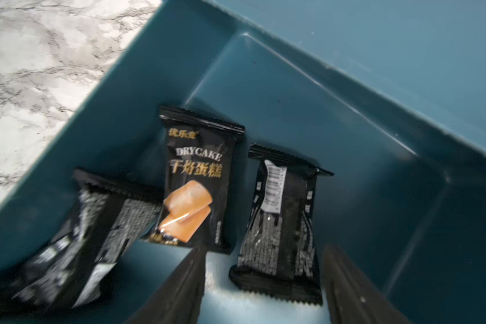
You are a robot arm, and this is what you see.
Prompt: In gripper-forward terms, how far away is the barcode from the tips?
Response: 3.3 centimetres

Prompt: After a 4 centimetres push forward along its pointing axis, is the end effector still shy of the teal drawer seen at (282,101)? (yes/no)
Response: yes

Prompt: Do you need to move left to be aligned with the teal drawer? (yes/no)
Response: no

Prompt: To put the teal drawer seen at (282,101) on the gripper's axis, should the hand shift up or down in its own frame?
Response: up

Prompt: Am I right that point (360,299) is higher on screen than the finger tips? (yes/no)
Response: no

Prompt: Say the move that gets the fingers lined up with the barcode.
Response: right: 0.8 centimetres and up: 1.6 centimetres

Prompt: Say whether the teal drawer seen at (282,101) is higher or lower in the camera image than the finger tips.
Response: higher

